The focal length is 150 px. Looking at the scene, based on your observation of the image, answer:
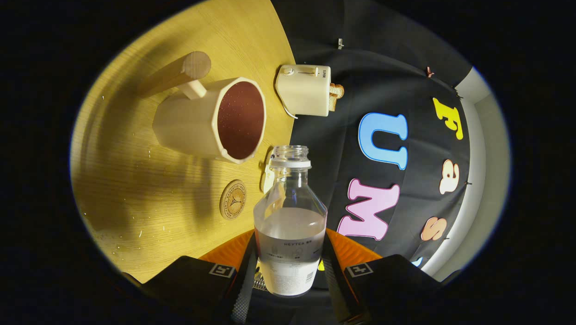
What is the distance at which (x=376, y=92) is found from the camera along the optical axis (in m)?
0.682

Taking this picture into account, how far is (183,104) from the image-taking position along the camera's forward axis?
84mm

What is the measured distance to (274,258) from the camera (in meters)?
0.095

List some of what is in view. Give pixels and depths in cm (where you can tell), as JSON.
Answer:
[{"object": "round wooden coaster", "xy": [233, 200], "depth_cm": 24.6}, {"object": "table", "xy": [131, 203]}, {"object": "clear plastic bottle", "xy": [290, 216]}, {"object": "cream toaster", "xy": [305, 90], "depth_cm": 38.4}, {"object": "cream mug", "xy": [209, 119], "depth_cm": 7.6}]

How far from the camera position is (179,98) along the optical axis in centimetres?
8.9

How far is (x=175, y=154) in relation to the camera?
0.467 feet

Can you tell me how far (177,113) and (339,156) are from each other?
697 mm

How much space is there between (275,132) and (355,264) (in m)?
0.445

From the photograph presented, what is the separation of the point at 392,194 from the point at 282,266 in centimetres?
75.6

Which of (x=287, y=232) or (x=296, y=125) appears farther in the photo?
(x=296, y=125)

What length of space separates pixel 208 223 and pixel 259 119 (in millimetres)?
188

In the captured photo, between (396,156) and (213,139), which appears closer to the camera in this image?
(213,139)

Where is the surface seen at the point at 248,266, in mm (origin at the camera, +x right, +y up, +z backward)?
(-27, -78, -75)

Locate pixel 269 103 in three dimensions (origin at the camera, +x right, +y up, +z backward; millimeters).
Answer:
(-54, 191, -398)

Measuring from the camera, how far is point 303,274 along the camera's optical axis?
0.096 m

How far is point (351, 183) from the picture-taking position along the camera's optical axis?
0.674 meters

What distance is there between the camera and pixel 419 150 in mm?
604

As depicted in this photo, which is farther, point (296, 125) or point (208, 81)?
point (296, 125)
